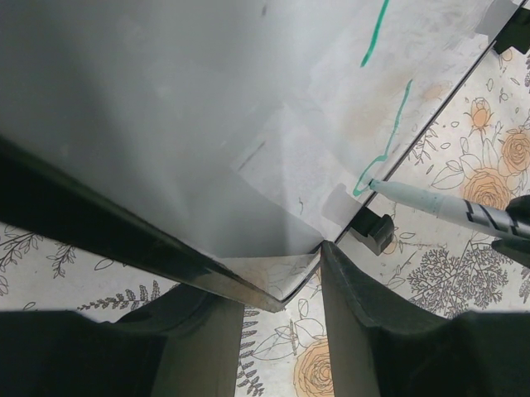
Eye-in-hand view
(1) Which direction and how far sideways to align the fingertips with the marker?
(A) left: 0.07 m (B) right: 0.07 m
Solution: (B)
